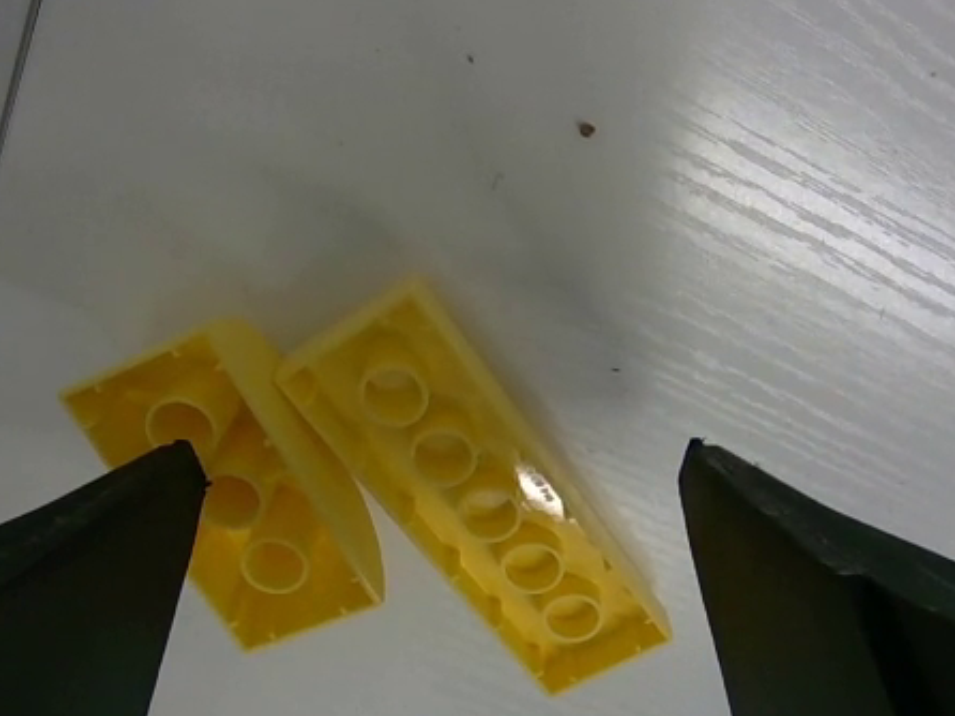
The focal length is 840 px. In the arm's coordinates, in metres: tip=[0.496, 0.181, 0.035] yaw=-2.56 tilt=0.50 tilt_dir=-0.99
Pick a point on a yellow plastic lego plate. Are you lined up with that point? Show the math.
Yellow plastic lego plate: pixel (392, 386)
Spot straight below the gripper: (438, 438)
Gap right in the picture ≈ -0.008 m
Gap up in the picture ≈ 0.010 m
Picture right, in the arm's axes = (cos(yaw), sin(yaw)) = (cos(-2.56), sin(-2.56)) = (-0.836, -0.549)
Picture up, in the arm's axes = (-sin(yaw), cos(yaw)) = (0.549, -0.836)
Move = gap right × picture right + gap up × picture up = -0.008 × (-0.836, -0.549) + 0.010 × (0.549, -0.836) = (0.012, -0.004) m
New position = tip + move = (0.496, 0.181) + (0.012, -0.004) = (0.508, 0.177) m
Length of the move = √(0.012² + (-0.004)²) = 0.013 m
Lined up (within 0.02 m)? 0.013 < 0.02, so yes
